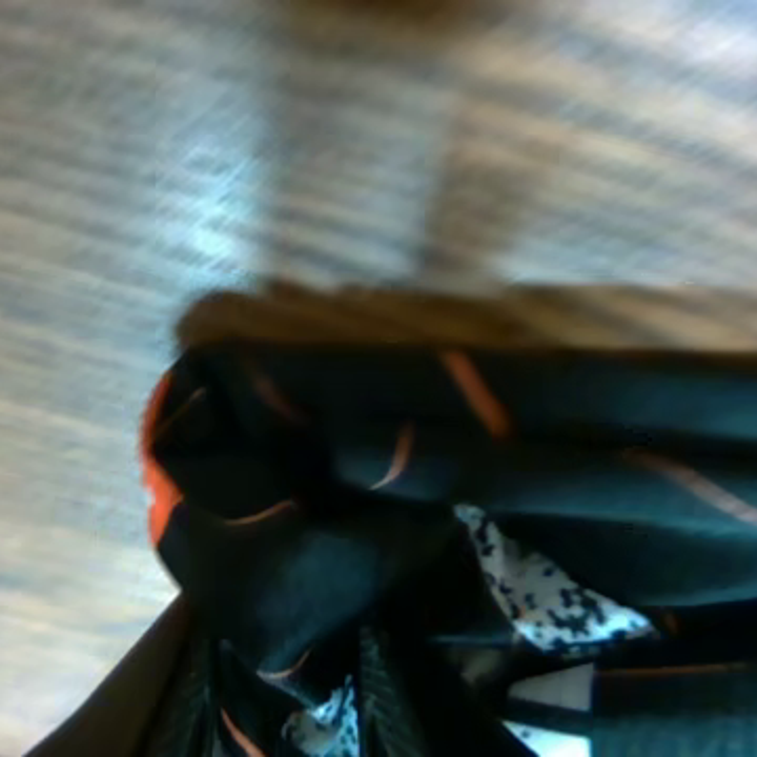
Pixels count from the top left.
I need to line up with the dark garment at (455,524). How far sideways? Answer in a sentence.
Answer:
The sideways correction needed to align the end effector with the dark garment at (455,524) is 2.2 centimetres right.
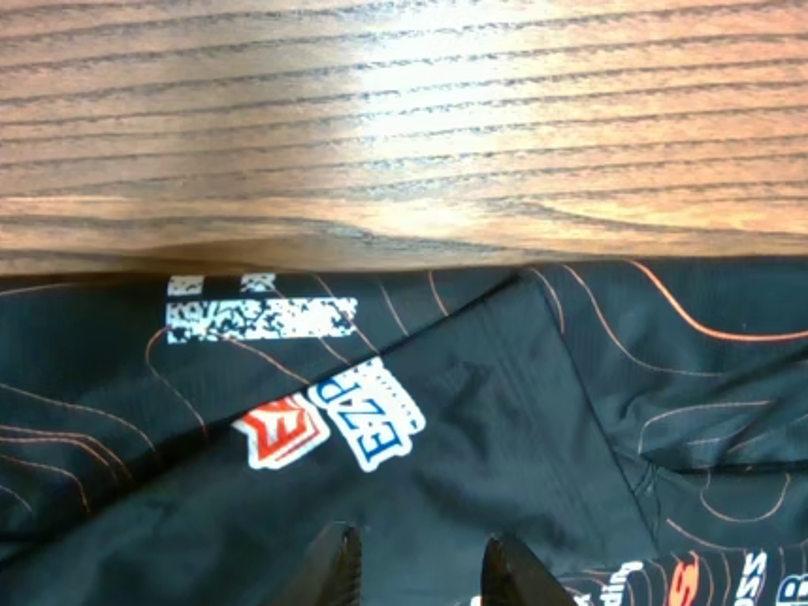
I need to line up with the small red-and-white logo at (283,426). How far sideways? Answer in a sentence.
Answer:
The sideways correction needed to align the end effector with the small red-and-white logo at (283,426) is 4.2 centimetres left.
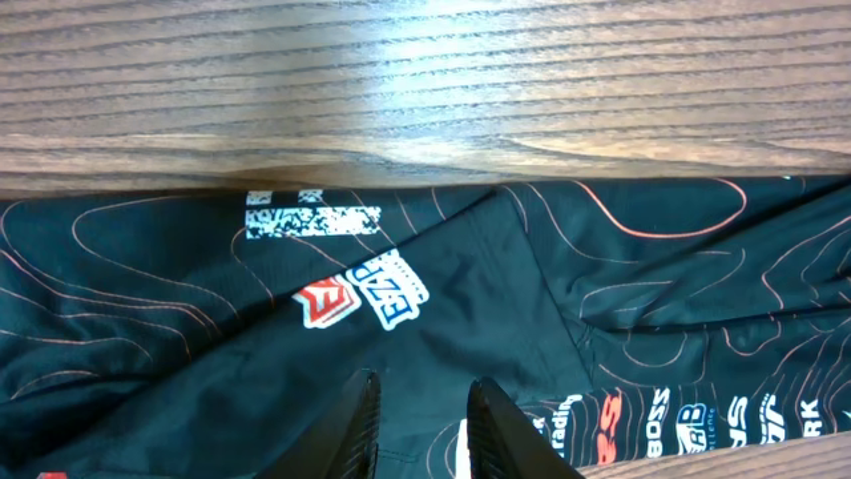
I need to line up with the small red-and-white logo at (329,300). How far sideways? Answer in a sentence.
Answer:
The sideways correction needed to align the end effector with the small red-and-white logo at (329,300) is 4.0 centimetres left.
